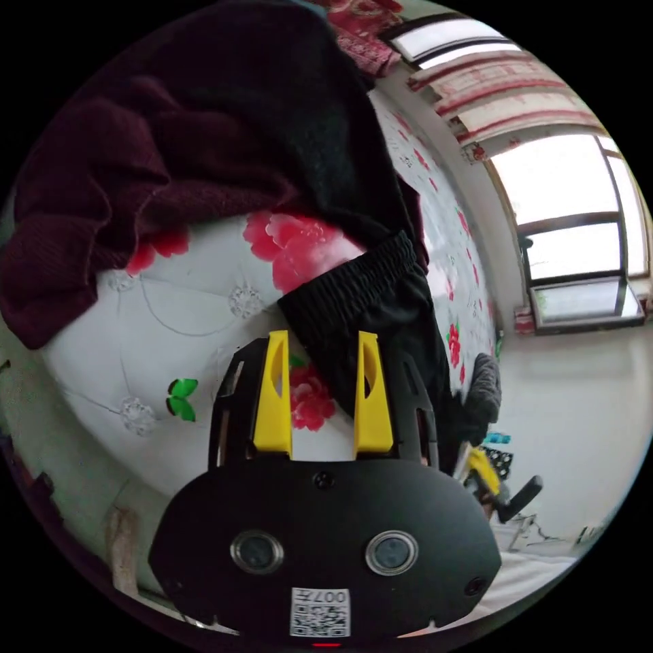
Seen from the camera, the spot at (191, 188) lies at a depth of 113mm.
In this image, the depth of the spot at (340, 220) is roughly 277mm.
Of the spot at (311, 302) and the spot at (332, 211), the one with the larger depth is the spot at (332, 211).
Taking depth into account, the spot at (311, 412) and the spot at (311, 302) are 145mm apart.
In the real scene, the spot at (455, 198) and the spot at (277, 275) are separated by 1742mm, point to point.
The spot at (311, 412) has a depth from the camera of 242mm.
